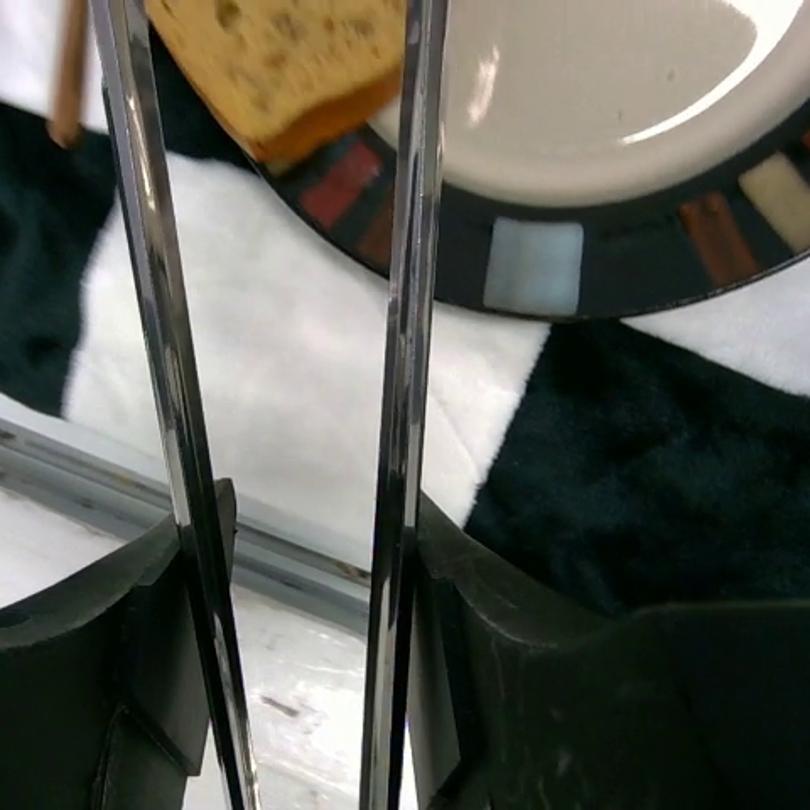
Question: Tell me the sideways distance I'd have to cover to line up with the dark-rimmed plate at (534, 267).
Answer: Right: 6.5 centimeters.

Question: How far does the arm still need to advance before the fingertips are even with the dark-rimmed plate at (534, 267)?
Answer: 7.7 centimeters.

Question: What is the lateral distance, with direction, from the gripper tips to the pale-yellow bread slice at (280, 59)?
Answer: Left: 0.8 centimeters.

